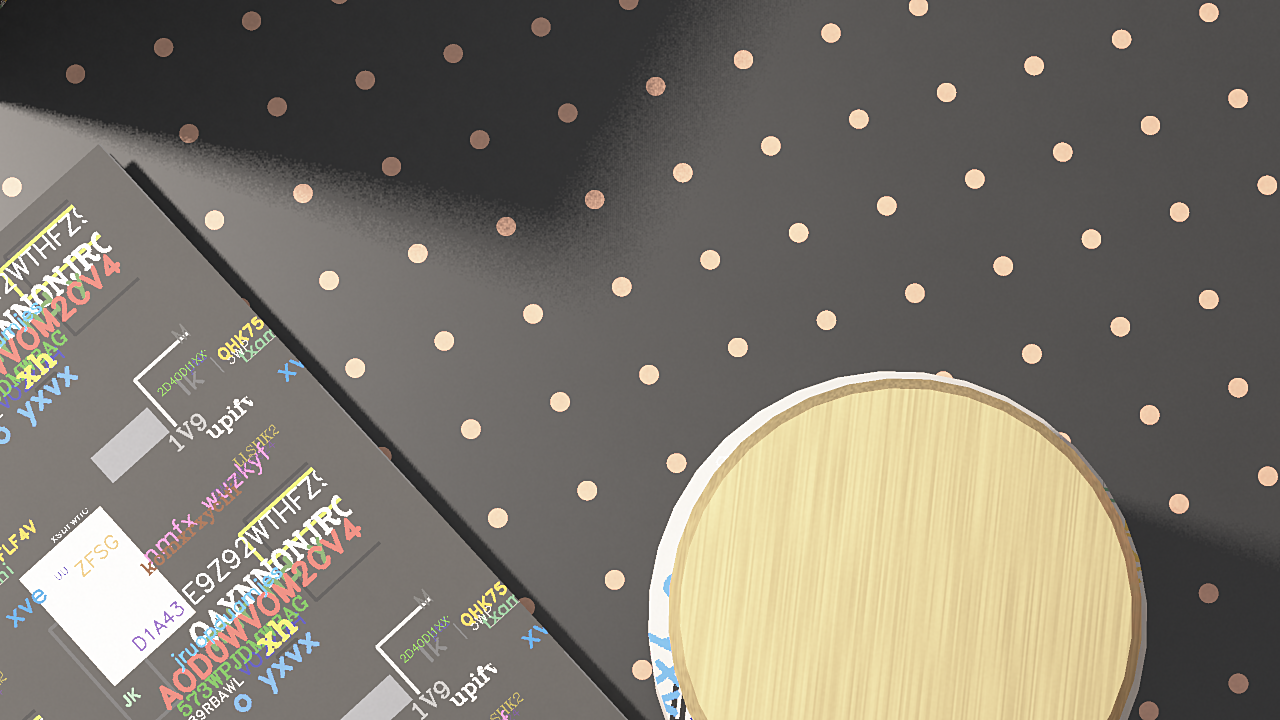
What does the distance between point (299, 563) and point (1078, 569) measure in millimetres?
184

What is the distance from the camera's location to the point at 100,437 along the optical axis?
67.3cm

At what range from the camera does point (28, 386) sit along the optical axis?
674mm

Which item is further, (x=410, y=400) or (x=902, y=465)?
(x=410, y=400)

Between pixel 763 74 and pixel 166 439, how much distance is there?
0.15 metres

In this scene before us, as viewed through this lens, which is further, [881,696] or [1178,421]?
[1178,421]

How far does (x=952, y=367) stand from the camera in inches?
26.95

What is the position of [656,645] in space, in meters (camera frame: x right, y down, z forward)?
(0.003, 0.050, 0.574)

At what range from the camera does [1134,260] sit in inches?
27.05

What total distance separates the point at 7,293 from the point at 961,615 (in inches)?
9.05

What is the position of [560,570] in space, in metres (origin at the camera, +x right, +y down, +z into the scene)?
(-0.017, 0.044, 0.679)

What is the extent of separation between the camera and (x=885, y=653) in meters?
0.56

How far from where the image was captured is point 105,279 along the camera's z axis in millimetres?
677

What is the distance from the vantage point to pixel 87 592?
26.33 inches

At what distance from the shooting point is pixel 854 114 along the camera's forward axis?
692mm

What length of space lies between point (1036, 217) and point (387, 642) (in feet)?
0.54

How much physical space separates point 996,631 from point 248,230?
210mm

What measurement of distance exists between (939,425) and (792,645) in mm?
46

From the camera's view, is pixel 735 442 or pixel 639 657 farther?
pixel 639 657

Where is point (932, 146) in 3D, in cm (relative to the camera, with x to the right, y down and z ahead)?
(6.2, -4.5, 69.1)

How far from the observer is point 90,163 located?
68.0 centimetres
